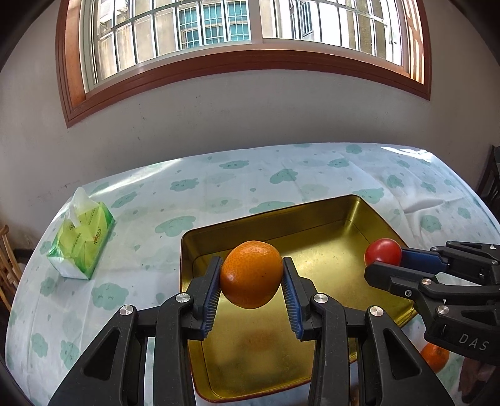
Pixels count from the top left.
Operator: Before I pick it up, is the smooth round orange fruit at (252, 268) wider than 2 cm?
Robot: Yes
Operator: How far does the camera sit from the smooth round orange fruit at (252, 268)? Reply in plain English.
Robot: It's roughly 9.6 cm from the lens.
Operator: how far between the smooth round orange fruit at (252, 268) and the red cherry tomato at (384, 250)
Reply in plain English.
Robot: About 9.5 cm.
Operator: How much distance separates the camera from the red cherry tomato at (384, 250)? Reply in plain English.
Robot: The red cherry tomato at (384, 250) sits about 11.1 cm away.
